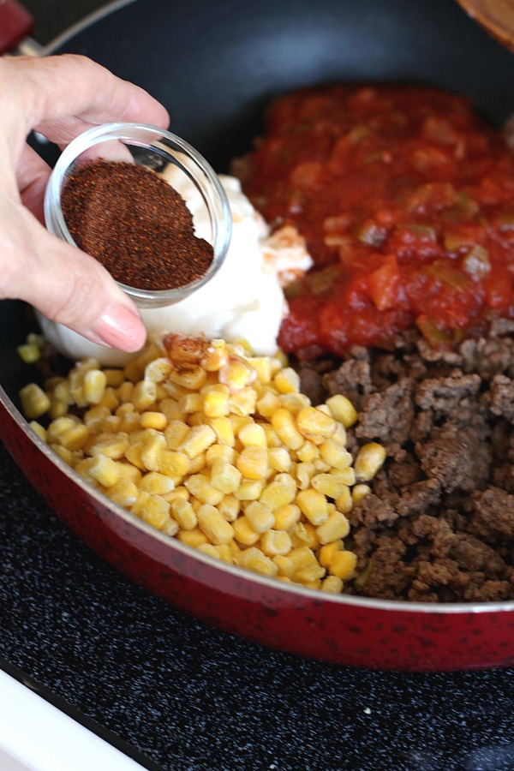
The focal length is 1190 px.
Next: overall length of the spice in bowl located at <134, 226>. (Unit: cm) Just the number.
6.1
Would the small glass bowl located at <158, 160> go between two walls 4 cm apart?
No.
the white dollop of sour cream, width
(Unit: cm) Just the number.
10.7
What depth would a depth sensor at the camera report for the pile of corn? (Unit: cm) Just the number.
43.9
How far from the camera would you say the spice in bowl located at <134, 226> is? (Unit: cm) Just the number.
43.6
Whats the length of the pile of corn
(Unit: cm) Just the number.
12.9
